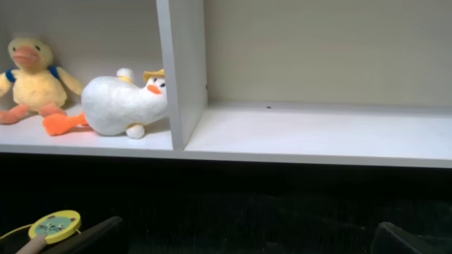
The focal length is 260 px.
Query: Sideways adjustment for the yellow duck at (39, 91)?
Result: 31.5 centimeters left
Query: How far ahead of your fingertips is the yellow duck at (39, 91), counting only the way the gripper faces?
Result: 28.8 centimeters
